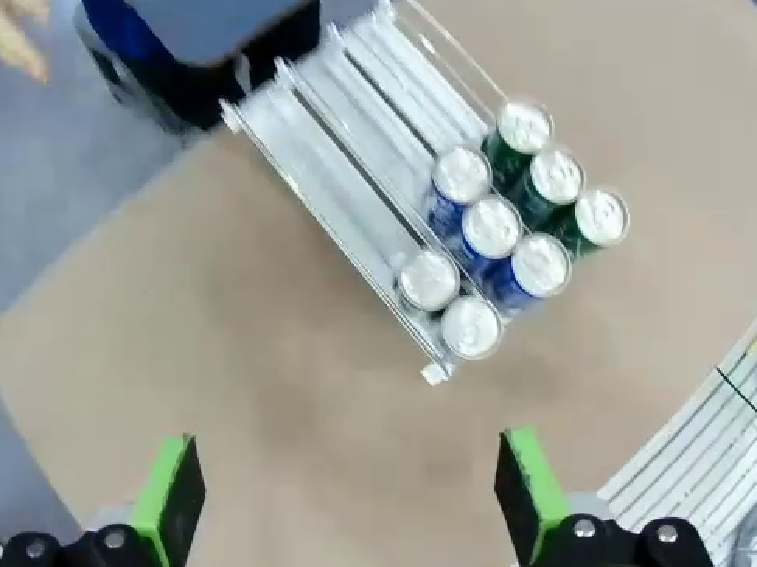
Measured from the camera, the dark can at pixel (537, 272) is 45.0 centimetres away.
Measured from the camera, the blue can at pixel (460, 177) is 46.7 centimetres away.
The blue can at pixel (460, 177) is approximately 4.1 centimetres in width.
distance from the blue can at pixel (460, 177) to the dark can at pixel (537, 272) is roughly 10.3 centimetres
